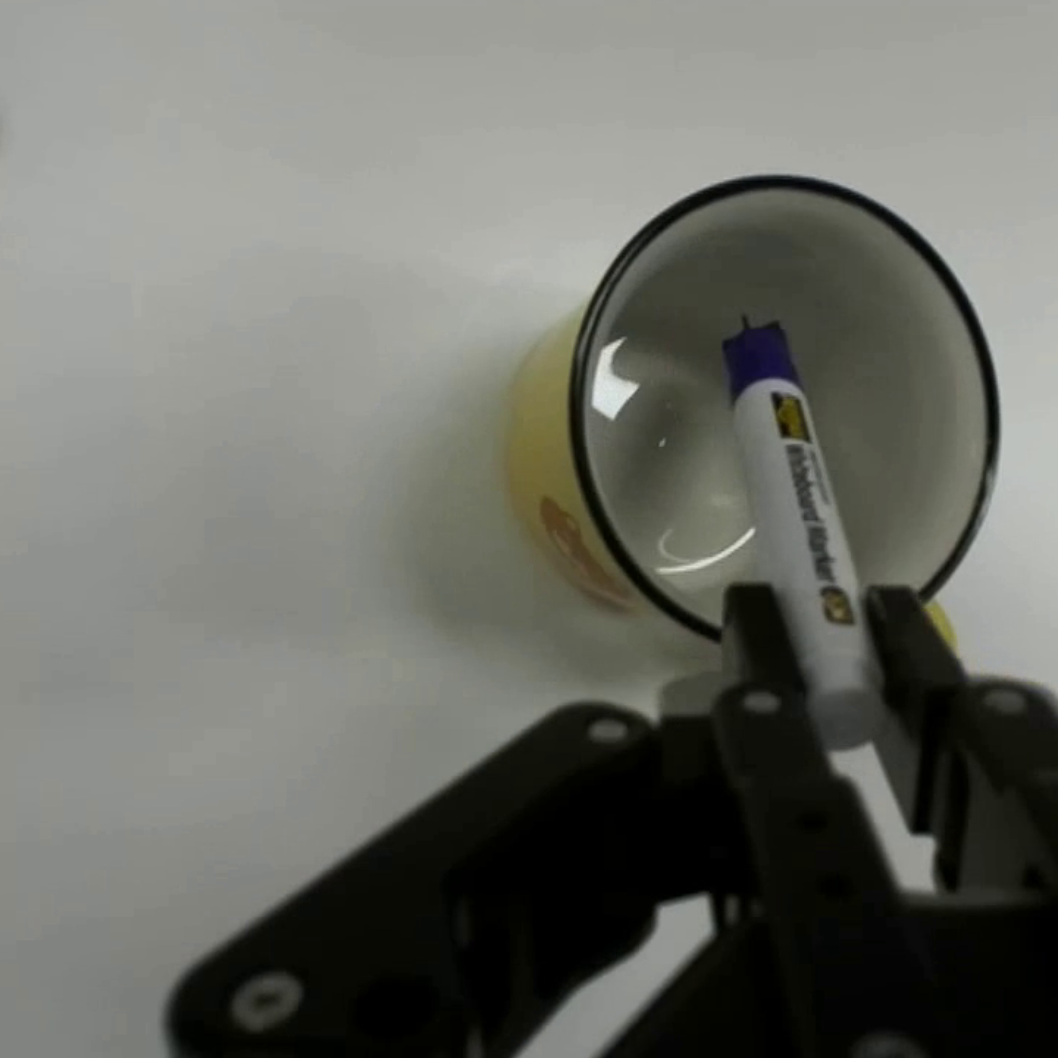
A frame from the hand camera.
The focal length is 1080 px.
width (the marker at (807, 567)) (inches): 0.5
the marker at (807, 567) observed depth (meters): 0.168
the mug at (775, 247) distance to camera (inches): 9.1
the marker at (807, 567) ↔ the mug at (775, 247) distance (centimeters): 9.1
